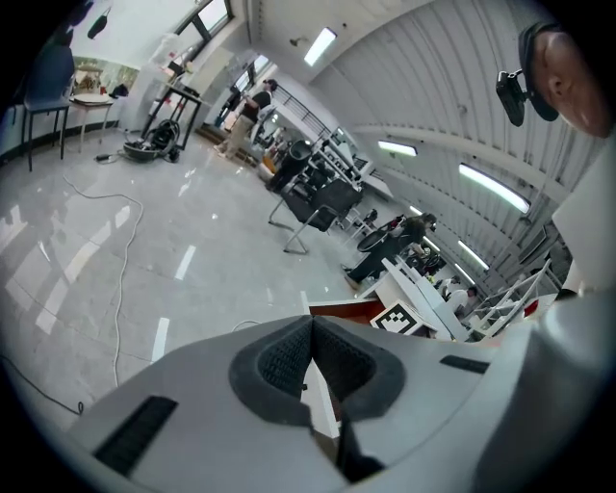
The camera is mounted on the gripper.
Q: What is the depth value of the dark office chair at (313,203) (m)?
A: 1.79 metres
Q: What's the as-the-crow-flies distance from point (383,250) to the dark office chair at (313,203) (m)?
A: 1.14 metres
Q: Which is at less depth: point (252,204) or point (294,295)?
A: Point (294,295)
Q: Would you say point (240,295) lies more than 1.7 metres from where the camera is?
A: No
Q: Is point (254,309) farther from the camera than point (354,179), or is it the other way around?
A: Point (354,179)
